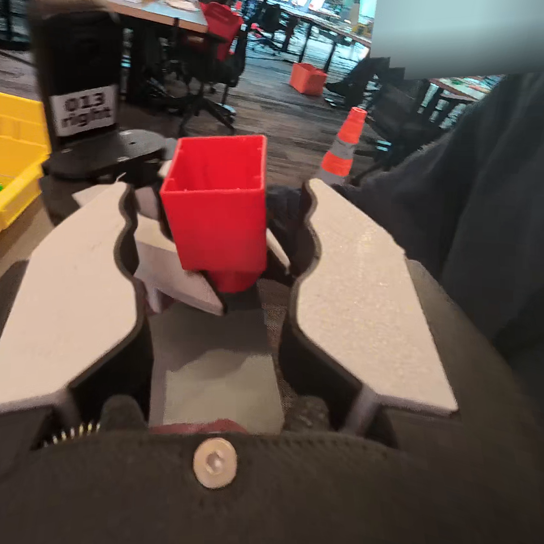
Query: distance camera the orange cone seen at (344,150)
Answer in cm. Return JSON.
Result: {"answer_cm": 126.8}
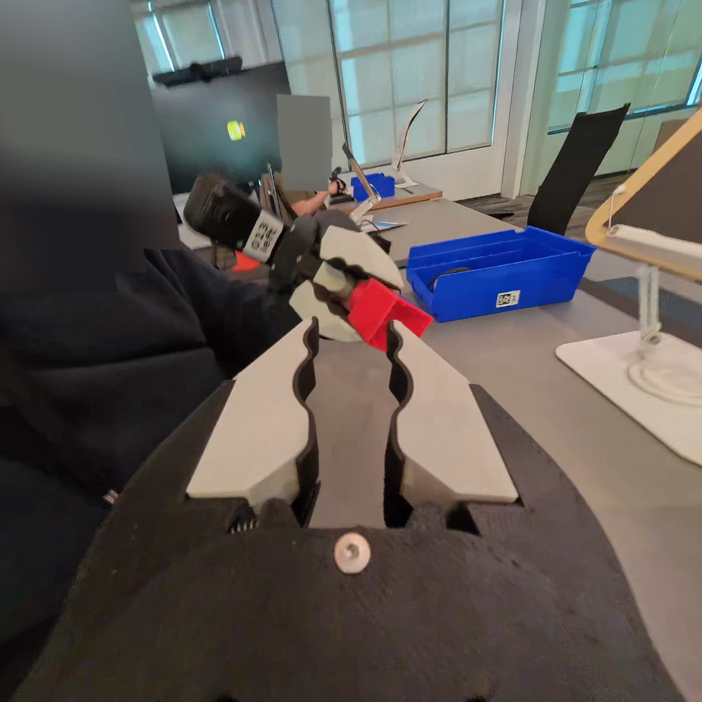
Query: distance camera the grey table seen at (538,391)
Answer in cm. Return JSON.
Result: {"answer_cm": 39.2}
